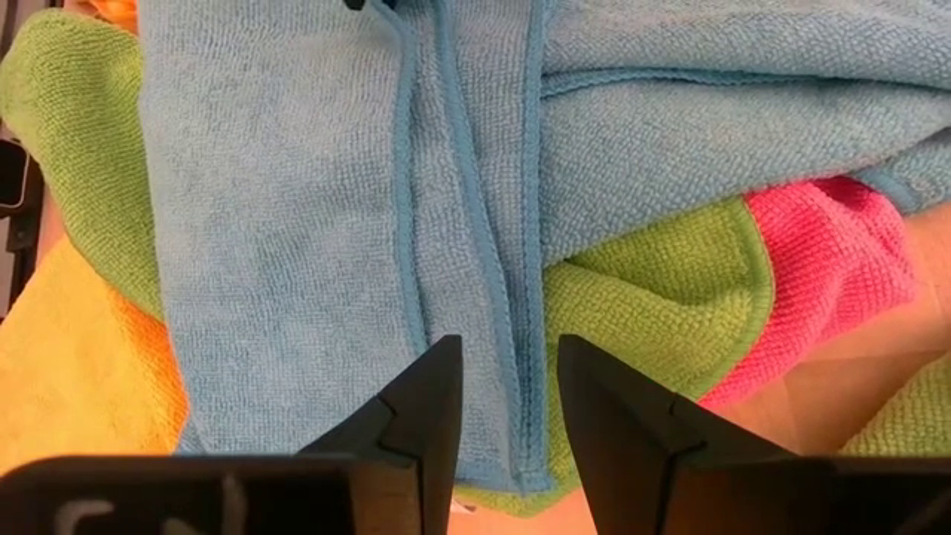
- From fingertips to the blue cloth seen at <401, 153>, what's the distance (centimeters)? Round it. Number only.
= 7
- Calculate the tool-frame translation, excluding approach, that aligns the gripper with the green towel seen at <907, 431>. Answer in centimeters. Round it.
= 11 to the right / 3 down
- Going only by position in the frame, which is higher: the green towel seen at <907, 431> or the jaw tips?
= the jaw tips
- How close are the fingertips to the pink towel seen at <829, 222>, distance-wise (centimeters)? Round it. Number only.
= 9
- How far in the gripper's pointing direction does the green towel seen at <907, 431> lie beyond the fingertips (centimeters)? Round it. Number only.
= 1
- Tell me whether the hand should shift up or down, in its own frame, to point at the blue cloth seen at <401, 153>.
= up
